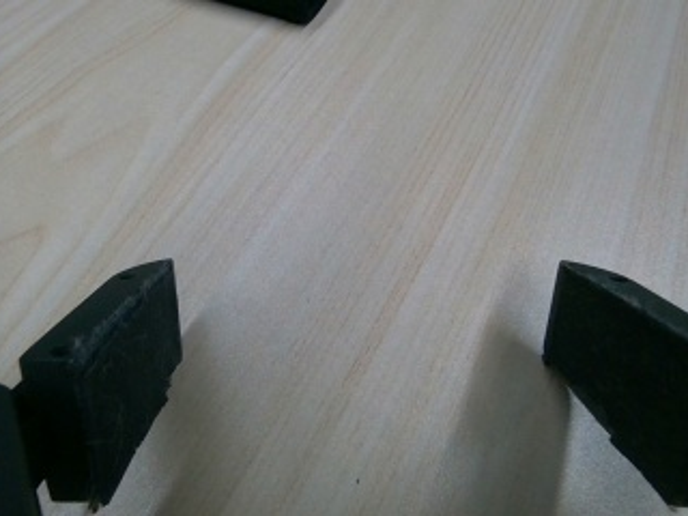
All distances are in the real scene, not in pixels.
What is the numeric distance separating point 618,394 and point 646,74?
0.405 ft

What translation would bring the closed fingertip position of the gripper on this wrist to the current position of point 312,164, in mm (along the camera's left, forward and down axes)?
(13, 17, -34)

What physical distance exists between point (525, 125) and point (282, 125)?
0.072 meters

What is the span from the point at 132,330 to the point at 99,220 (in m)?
0.061

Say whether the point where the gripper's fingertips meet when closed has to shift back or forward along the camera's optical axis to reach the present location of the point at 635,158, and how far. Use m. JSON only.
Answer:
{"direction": "forward", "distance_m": 0.023}

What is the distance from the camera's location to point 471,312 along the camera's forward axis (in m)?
0.113

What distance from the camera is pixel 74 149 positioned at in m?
0.129

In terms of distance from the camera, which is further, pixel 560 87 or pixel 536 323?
pixel 560 87

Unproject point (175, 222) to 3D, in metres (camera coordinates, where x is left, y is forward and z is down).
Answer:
(0.044, 0.120, -0.009)

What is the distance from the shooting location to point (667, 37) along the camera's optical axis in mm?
163

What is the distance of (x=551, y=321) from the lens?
93 millimetres

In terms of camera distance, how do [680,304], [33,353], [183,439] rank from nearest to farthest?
1. [33,353]
2. [183,439]
3. [680,304]

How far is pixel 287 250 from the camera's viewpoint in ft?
0.387

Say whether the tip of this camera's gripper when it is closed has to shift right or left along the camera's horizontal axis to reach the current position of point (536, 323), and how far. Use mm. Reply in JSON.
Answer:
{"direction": "right", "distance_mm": 41}

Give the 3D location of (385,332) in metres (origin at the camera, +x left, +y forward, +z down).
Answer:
(-0.010, 0.110, 0.017)

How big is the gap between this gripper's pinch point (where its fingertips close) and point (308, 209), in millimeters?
26

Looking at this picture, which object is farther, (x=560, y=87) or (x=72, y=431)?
(x=560, y=87)

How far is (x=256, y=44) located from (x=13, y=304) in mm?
105

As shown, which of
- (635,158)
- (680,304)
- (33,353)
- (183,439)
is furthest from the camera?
(635,158)

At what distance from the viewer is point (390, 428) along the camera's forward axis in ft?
0.328

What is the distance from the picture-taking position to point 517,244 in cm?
12.2

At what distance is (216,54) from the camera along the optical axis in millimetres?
148

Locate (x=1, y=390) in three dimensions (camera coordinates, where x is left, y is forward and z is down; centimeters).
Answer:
(4.5, 5.9, 1.7)

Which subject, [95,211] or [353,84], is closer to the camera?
[95,211]

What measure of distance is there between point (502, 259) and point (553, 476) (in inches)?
1.97

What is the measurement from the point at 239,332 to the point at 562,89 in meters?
0.123

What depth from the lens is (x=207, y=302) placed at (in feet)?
0.363
